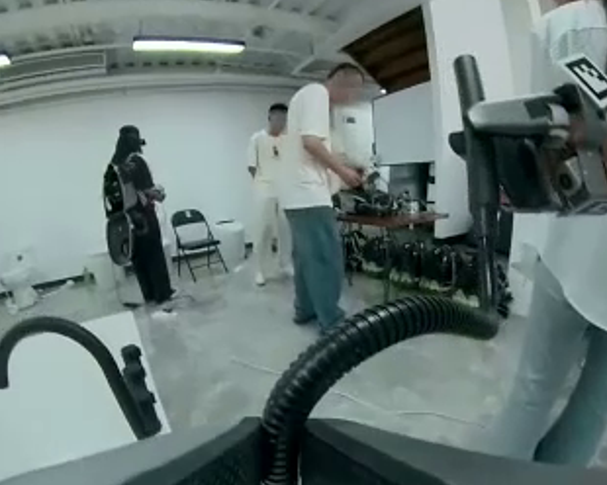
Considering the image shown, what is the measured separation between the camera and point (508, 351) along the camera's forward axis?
156.4 cm

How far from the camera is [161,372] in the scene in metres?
1.49

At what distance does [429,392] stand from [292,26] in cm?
356.8

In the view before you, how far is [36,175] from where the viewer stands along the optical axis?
284.4 cm

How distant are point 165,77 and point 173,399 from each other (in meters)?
3.78

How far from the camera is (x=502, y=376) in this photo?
53.08 inches

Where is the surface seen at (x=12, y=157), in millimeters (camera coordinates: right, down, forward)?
(-3578, -1192, 2638)

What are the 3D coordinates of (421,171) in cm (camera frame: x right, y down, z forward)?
(153.0, -93.4, 371.1)

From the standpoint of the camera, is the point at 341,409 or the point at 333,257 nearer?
the point at 341,409

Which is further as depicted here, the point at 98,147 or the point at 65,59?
the point at 98,147

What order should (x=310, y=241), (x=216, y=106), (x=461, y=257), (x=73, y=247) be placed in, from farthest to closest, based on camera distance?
(x=216, y=106), (x=73, y=247), (x=461, y=257), (x=310, y=241)

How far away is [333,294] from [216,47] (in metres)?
2.83

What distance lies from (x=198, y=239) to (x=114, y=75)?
8.407 feet

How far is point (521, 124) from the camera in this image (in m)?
0.23

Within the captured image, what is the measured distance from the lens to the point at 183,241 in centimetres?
357.9

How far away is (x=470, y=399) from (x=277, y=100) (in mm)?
4620

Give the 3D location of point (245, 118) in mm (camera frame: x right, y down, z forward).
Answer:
(-843, -1903, 4282)

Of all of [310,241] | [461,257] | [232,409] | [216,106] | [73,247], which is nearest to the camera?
[232,409]

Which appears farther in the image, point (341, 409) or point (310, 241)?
point (310, 241)

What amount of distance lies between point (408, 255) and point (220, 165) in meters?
2.94

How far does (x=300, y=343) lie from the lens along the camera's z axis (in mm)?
1826

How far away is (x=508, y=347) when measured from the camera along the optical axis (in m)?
1.60

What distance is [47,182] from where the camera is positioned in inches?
115.97
